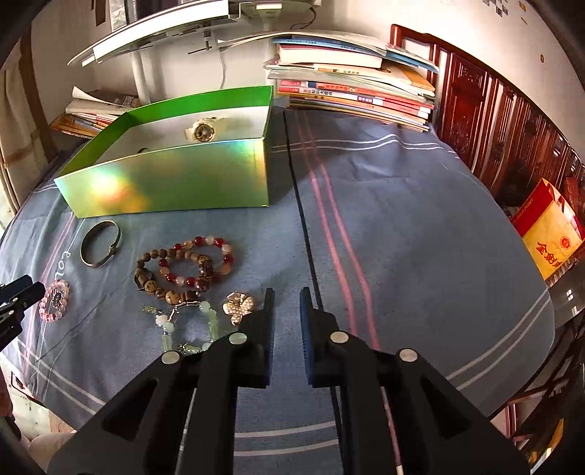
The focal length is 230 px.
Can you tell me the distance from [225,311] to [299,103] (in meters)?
0.372

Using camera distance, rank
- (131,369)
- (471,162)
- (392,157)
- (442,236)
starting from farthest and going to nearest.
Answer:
(471,162)
(392,157)
(442,236)
(131,369)

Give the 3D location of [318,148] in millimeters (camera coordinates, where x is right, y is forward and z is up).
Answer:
(40, 285, 121)

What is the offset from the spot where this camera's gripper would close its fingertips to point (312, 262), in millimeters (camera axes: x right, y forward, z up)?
(18, 48, 17)

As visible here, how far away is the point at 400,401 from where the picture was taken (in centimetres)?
5.0

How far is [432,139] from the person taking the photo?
13.47 inches

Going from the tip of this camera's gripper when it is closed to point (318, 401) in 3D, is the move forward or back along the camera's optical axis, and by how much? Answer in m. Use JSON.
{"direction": "back", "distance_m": 0.018}

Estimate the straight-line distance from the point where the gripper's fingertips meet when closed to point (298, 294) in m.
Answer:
0.031

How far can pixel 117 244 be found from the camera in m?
0.187

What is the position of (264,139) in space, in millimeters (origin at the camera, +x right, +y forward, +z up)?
(-19, 161, 76)

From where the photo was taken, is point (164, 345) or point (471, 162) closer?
point (164, 345)

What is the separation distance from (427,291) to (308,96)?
38.6cm

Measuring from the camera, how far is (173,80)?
0.458m

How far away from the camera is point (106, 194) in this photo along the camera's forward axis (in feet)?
0.604

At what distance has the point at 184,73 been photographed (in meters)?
0.449

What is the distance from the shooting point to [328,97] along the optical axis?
364 millimetres

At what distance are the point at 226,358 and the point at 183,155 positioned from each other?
0.160m

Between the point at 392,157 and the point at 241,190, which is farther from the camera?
the point at 392,157

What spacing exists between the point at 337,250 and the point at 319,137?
196 mm

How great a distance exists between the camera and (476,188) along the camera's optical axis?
25.0 centimetres

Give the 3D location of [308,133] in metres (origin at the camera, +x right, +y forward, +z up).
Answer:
(0.028, 0.310, 0.155)

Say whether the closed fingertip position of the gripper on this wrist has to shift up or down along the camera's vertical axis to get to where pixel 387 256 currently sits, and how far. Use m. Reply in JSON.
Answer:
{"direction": "up", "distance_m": 0.020}

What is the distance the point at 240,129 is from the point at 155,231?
0.712 ft

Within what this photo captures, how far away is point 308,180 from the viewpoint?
23.9cm

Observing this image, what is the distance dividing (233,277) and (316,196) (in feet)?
0.376

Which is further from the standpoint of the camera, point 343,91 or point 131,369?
point 343,91

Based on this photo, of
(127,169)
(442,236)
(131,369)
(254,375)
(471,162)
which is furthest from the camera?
(471,162)
